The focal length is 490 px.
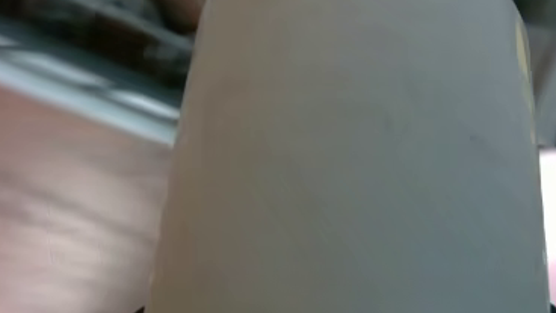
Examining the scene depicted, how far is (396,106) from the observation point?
0.217 ft

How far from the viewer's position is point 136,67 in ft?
0.913

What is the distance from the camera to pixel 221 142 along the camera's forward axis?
0.072 meters

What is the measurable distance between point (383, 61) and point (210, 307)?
40mm

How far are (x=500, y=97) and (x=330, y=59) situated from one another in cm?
2.8

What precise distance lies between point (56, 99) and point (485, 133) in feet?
0.556

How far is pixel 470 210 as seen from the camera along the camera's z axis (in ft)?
0.209

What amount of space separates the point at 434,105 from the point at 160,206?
0.263 metres

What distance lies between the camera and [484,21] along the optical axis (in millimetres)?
77

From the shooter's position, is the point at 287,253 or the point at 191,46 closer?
the point at 287,253

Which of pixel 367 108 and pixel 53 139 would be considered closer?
pixel 367 108

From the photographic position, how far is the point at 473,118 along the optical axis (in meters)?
0.069

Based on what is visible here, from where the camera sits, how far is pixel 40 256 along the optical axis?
0.992ft

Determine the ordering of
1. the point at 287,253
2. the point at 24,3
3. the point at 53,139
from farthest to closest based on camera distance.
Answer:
the point at 53,139
the point at 24,3
the point at 287,253

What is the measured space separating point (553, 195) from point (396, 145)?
32.5cm

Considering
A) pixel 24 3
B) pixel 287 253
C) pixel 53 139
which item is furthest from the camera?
pixel 53 139

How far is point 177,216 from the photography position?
75mm

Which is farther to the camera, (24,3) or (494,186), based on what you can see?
(24,3)

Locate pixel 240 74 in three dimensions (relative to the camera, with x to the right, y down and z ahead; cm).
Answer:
(-0.5, -1.2, 7.5)

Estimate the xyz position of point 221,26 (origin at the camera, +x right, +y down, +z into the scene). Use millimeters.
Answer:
(-9, -22, 84)

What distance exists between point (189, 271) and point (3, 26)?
0.247 meters

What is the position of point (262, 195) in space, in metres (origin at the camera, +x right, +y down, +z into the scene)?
(-0.002, 0.005, 0.065)

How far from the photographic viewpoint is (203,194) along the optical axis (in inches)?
2.81
